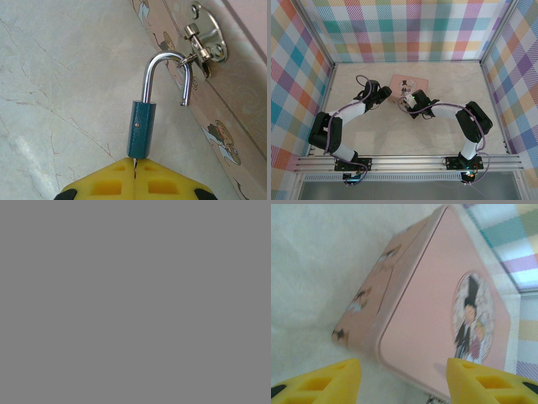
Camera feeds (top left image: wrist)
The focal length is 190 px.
1. Give the depth of the padlock at (142, 128) relative to the camera.
approx. 8.3 cm
2. What's the z-distance of the pink tin at (248, 107) from the camera?
approx. 5.6 cm
3. How far is the spot at pixel (161, 174) away from the padlock at (142, 128)?
approx. 2.0 cm
4. Quick one: depth of the key at (136, 161)?
approx. 8.7 cm
5. How far apart are the key at (136, 161) and the pink tin at (248, 107) in real space, point to point?
approx. 5.2 cm
6. So how far away from us is the spot at pixel (76, 44) in this picture?
approx. 14.7 cm
